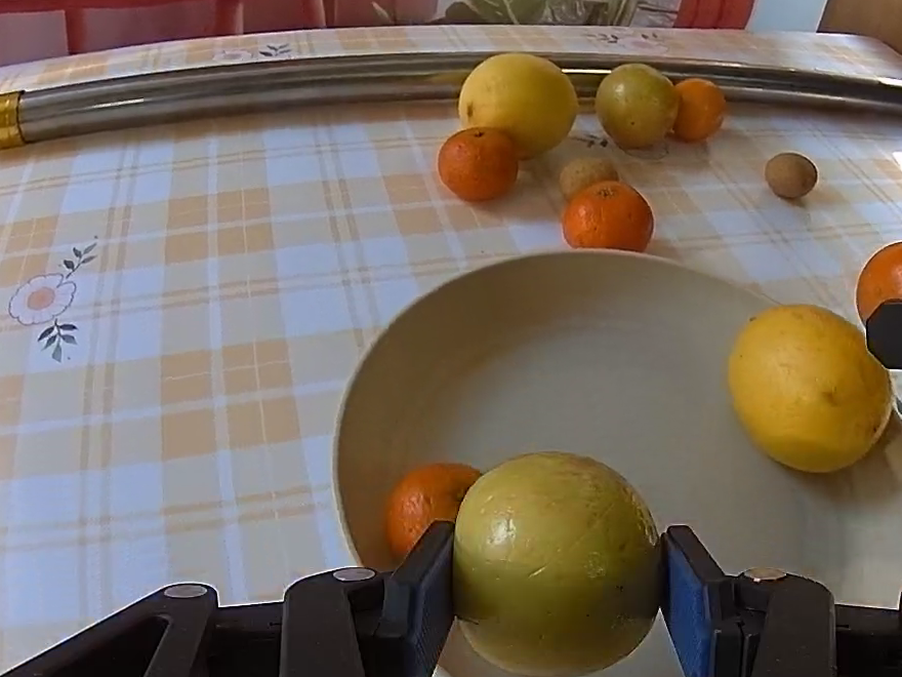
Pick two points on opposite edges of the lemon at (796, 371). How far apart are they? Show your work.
Physical size ≈ 5.9 cm
Edges: (759, 314), (855, 460)
Size in pixels = √((855 − 759)² + (460 − 314)²) = 175 px
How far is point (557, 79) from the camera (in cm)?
37.0
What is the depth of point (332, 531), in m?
0.223
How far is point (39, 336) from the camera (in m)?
0.252
